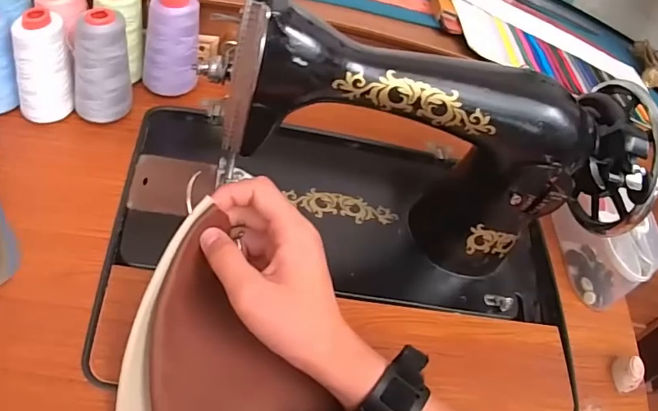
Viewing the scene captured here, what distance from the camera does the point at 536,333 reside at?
0.442 metres

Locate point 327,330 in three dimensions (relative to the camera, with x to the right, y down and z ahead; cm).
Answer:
(0.0, 7.7, 30.7)

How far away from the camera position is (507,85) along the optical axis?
34.2cm

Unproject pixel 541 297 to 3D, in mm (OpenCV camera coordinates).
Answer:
(234, 90, 505)

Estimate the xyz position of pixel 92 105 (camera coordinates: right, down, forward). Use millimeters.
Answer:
(-209, -96, 416)

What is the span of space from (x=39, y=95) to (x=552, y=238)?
0.539 metres

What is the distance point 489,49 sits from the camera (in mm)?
510

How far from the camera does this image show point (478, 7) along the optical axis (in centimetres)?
54.7

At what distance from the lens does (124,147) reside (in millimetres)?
429

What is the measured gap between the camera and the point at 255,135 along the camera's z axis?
1.177 ft

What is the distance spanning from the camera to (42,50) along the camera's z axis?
36.5 centimetres

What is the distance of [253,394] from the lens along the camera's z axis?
0.992 ft

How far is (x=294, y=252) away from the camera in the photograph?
0.308 meters
